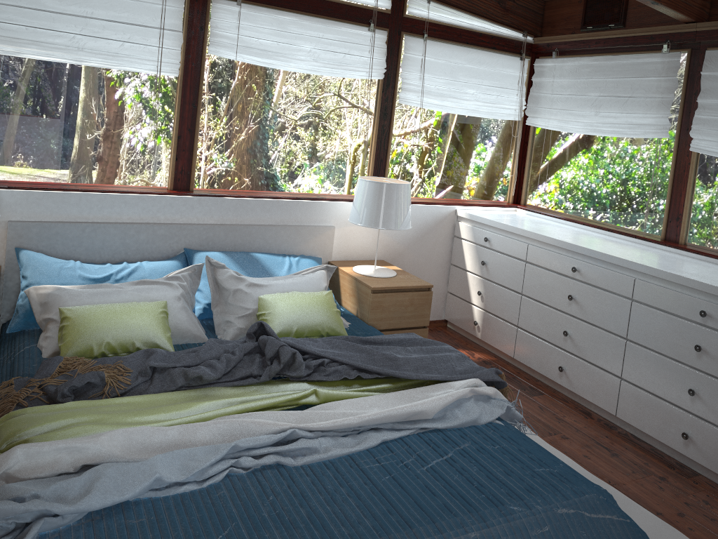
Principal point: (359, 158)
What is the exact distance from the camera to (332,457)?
6.80 feet

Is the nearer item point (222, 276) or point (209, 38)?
point (222, 276)

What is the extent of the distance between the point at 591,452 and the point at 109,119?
10.0ft

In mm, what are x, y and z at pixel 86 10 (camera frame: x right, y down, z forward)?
(-1481, -805, 3326)

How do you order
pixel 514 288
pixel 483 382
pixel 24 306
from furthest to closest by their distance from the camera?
pixel 514 288, pixel 24 306, pixel 483 382

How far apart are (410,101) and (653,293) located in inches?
79.0

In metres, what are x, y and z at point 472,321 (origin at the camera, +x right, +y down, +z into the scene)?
(0.80, 1.13, 4.27)

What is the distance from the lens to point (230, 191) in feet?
12.6

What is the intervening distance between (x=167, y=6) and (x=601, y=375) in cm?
318

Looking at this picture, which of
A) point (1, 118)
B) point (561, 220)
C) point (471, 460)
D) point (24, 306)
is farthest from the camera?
point (561, 220)

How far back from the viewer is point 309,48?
13.0ft

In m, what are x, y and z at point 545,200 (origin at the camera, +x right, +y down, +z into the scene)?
(1.43, 0.32, 4.71)

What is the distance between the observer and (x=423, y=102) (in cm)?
440

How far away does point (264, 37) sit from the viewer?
150 inches

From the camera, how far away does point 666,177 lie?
151 inches

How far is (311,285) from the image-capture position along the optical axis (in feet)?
11.1

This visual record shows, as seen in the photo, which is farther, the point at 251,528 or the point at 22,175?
the point at 22,175

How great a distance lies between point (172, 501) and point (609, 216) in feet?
11.0

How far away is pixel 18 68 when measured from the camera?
323 centimetres

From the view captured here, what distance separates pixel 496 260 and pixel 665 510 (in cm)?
179

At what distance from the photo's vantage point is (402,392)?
8.23ft

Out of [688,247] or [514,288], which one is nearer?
[688,247]

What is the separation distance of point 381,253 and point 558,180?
4.84 ft
